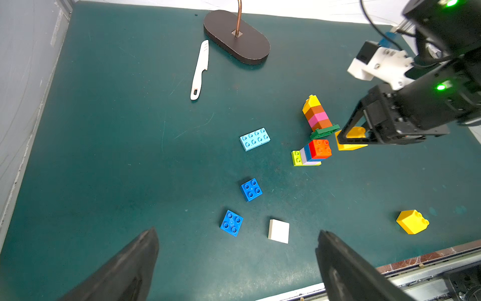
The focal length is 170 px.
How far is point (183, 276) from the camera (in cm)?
27.1
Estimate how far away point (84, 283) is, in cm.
6.3
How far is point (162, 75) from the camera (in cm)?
41.0
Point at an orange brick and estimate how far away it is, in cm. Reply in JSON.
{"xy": [319, 148], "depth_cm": 32.7}
